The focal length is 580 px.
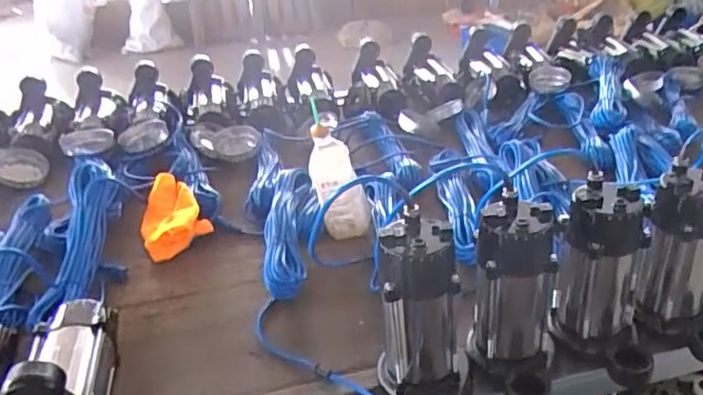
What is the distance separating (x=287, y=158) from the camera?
4.532 feet

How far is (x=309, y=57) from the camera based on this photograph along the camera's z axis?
58.15 inches

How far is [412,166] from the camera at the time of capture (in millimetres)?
1155

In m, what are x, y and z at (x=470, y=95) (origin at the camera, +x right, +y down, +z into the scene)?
(0.305, -0.259, 1.473)

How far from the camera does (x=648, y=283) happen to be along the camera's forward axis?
0.74m

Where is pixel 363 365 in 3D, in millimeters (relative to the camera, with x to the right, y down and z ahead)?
(18, 234, 798)

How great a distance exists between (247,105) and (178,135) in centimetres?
24.0

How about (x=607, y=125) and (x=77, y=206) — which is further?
(x=607, y=125)

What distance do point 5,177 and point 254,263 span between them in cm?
61.8

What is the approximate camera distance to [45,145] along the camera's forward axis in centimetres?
134.2

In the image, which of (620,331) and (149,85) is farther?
(149,85)

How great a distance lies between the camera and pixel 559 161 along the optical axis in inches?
49.31

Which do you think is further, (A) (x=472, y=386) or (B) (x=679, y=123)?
(B) (x=679, y=123)

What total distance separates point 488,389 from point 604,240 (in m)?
0.24

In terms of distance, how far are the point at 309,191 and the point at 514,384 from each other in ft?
1.85

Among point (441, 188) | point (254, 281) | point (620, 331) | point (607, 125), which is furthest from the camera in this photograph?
point (607, 125)

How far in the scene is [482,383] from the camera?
72.9 centimetres

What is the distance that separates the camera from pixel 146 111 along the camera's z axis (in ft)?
4.65

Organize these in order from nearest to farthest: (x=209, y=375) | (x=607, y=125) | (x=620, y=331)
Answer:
(x=620, y=331)
(x=209, y=375)
(x=607, y=125)

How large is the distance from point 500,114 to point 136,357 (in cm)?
86.0

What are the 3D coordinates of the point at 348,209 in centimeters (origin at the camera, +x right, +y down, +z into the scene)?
(-0.3, 2.1, 97.8)

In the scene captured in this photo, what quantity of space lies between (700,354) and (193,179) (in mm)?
928

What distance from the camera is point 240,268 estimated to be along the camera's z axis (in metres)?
0.98
